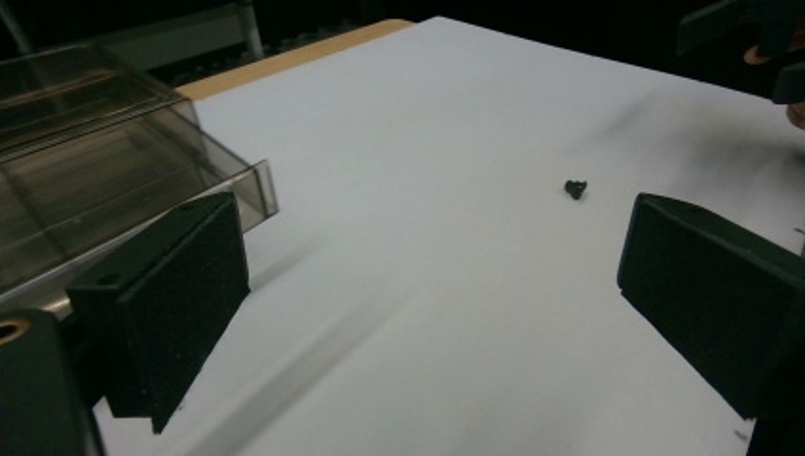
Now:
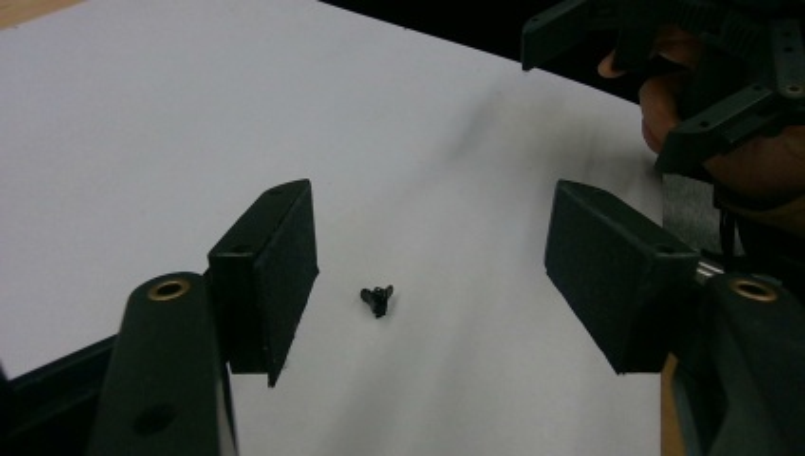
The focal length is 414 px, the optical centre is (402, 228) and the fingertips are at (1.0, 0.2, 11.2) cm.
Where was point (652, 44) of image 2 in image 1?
[791, 37]
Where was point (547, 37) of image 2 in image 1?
[700, 25]
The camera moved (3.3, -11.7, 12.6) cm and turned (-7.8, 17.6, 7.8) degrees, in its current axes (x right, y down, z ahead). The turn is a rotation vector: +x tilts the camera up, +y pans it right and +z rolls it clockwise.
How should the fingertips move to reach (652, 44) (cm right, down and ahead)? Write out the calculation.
Match in image 1: (791, 37)
Lens distortion: small
Corrected for the turn = (791, 37) rotated by (7.8, -17.6, -7.8) degrees = (592, -28)
Disparity in y = -28 - 44 = -72 px
Pixels from centre = -28 - 228 = -256 px
Depth = (focal length * move down - pixels from centre * move ahead) / disparity = (414 * (-11.7) - (-256) * 12.6) / (-72) = (-4843.8 - (-3225.6)) / (-72) = -1618.2 / (-72) = 22.5 cm
Right of the camera: about 13.8 cm
Down from the camera: about -10.1 cm
Offset = (right, down, depth) - fingertips = (13.8, -10.1, 22.5) - (1.0, 0.2, 11.2) = (12.8, -10.3, 11.3) cm
Between the fingers? no
